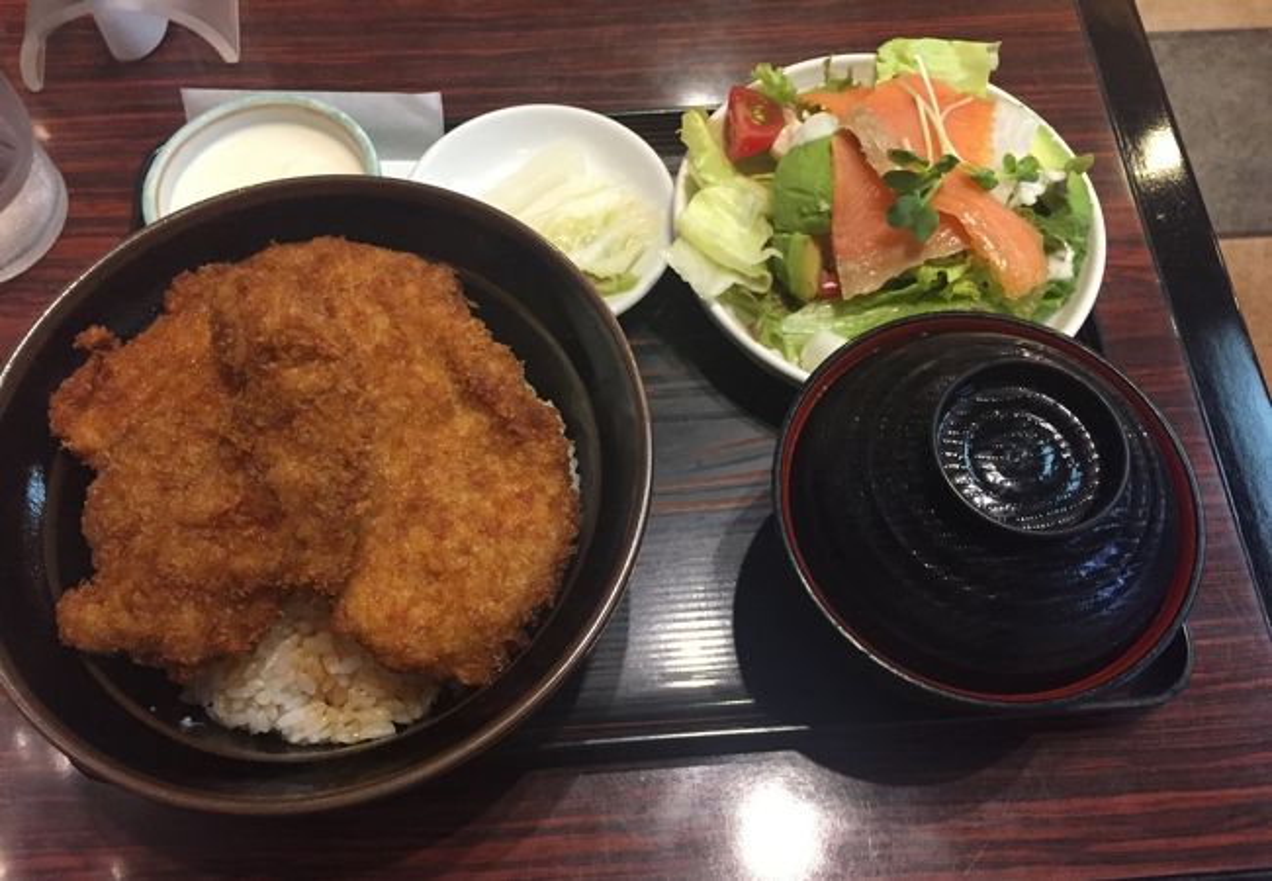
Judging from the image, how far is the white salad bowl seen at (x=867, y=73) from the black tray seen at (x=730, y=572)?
0.199 m
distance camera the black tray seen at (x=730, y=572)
0.436 m
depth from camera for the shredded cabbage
0.490 m
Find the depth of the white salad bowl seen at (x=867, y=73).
0.517 m
